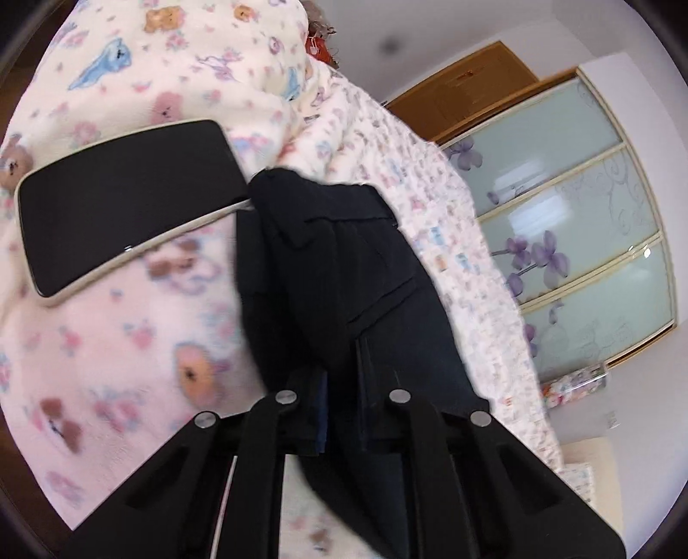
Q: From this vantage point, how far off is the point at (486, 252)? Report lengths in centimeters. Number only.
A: 98.8
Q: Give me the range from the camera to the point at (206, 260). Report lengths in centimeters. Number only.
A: 11.6
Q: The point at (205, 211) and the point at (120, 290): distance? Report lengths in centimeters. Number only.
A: 6.2
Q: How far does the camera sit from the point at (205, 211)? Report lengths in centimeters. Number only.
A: 12.3
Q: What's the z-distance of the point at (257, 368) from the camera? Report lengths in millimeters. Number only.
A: 116
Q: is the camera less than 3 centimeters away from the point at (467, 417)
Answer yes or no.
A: No.
